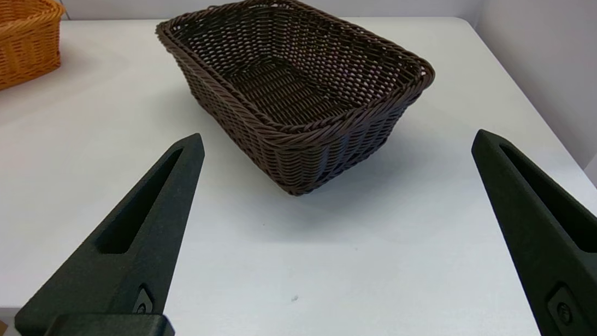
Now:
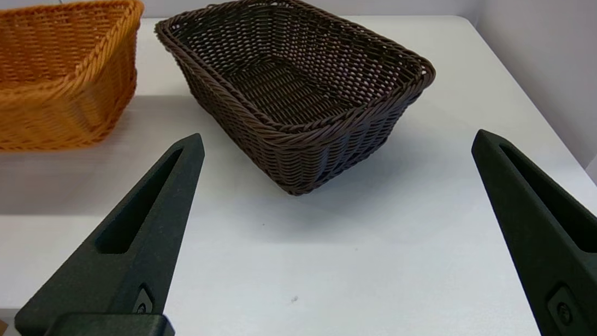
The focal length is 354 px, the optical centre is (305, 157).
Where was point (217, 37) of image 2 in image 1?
[218, 39]
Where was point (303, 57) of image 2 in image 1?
[303, 58]
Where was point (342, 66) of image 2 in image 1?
[342, 67]
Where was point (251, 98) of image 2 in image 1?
[252, 98]
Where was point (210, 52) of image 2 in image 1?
[211, 53]
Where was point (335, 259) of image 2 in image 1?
[335, 259]
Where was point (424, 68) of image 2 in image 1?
[424, 69]
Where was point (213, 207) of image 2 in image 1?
[212, 207]
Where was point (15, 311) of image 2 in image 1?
[14, 310]
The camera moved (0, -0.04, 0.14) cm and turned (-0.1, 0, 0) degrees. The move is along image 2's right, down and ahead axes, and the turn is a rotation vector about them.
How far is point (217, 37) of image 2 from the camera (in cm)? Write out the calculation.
In image 1: (218, 39)
Lens distortion: small
Without the rotation = (218, 39) rotated by (0.1, 0, 0) degrees = (218, 38)
Disparity in x = 218 − 217 = 1 px, too small to triangulate
Depth by eye ≈ 45.4 cm
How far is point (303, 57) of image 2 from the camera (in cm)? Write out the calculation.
In image 1: (303, 58)
Lens distortion: small
Without the rotation = (303, 58) rotated by (0.1, 0, 0) degrees = (303, 57)
Disparity in x = 303 − 303 = 0 px, too small to triangulate
Depth by eye ≈ 46.4 cm
